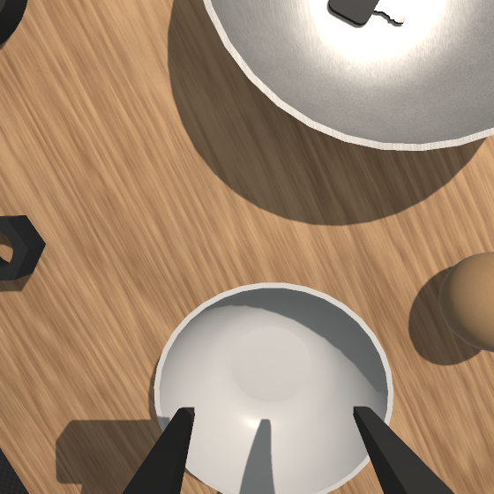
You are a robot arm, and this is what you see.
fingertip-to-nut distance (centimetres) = 18.3
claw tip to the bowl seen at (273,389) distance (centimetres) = 12.0
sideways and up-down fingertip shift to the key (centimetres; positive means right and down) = [+5.7, -18.4]
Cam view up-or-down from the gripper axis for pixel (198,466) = down
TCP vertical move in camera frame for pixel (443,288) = up
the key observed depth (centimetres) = 22.6
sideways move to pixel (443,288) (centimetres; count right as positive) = +10.4
